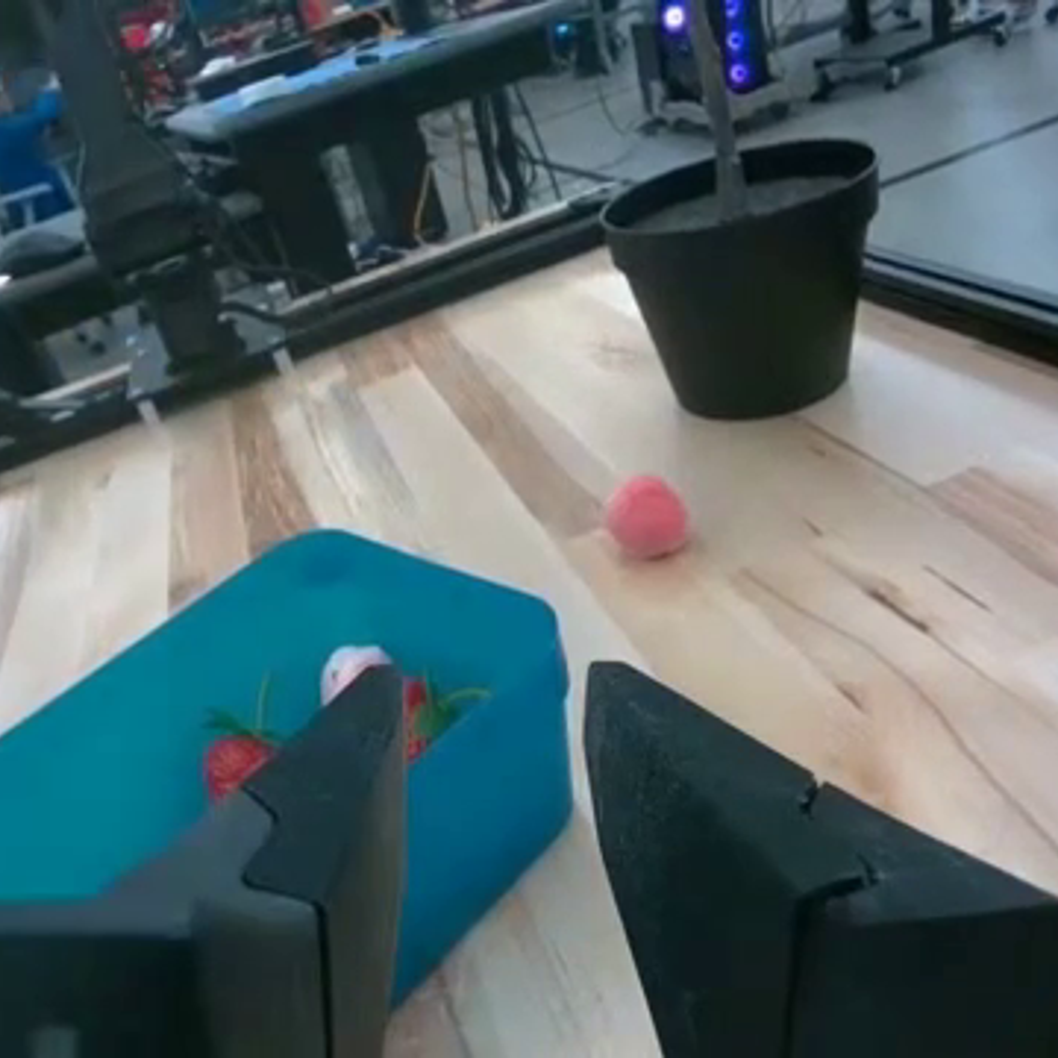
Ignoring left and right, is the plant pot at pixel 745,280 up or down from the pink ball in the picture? up
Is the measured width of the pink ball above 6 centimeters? No.
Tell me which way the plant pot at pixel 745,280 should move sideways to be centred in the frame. left
